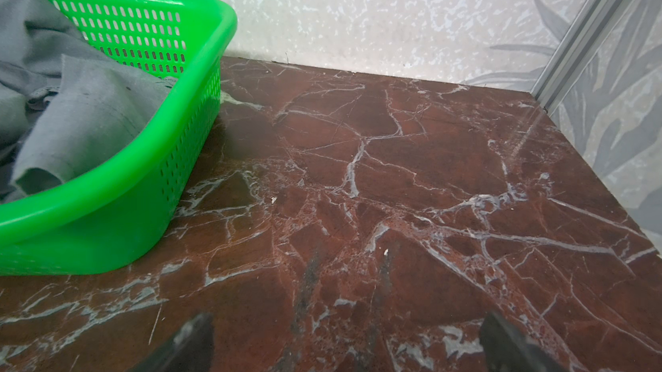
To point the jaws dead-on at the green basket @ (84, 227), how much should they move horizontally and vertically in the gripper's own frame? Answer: left 12.7 centimeters, then up 0.4 centimeters
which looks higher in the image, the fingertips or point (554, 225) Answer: point (554, 225)
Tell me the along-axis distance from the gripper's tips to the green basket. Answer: about 4.6 centimeters
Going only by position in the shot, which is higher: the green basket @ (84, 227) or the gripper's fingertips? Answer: the green basket @ (84, 227)
